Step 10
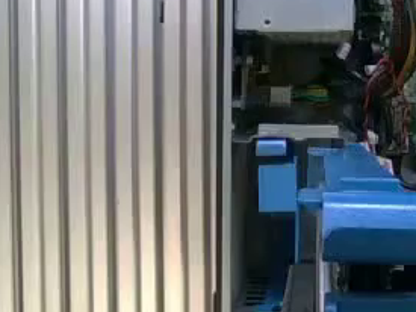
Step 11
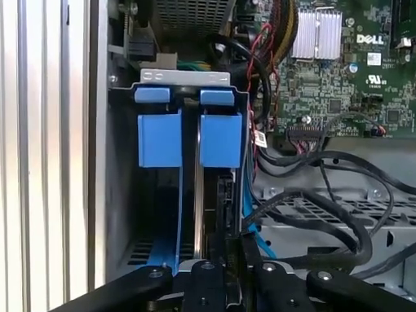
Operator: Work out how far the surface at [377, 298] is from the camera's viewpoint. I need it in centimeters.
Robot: 8.9 centimeters
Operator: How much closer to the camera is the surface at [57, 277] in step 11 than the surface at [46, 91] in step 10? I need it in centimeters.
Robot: 19.0 centimeters
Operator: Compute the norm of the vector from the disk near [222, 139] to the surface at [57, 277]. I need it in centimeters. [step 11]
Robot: 24.6 centimeters
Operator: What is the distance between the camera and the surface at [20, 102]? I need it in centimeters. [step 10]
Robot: 50.3 centimeters
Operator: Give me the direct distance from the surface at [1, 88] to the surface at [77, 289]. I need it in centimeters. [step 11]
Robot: 20.3 centimeters
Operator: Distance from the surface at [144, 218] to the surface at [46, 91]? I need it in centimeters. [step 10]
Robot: 12.8 centimeters
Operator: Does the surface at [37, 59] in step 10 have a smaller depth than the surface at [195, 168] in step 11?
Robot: no
